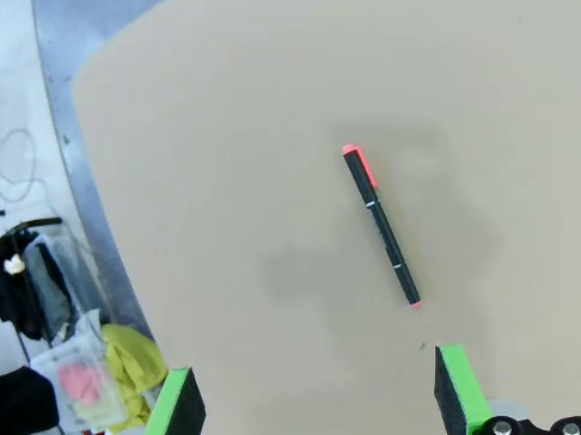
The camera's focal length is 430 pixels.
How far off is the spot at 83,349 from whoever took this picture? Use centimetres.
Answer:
129
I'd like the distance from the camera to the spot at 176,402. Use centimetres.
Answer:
12
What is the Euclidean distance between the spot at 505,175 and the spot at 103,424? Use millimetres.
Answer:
1484
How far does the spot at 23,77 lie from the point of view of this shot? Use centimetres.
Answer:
171
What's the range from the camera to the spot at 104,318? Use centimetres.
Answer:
159
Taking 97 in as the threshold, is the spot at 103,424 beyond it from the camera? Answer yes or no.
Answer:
no
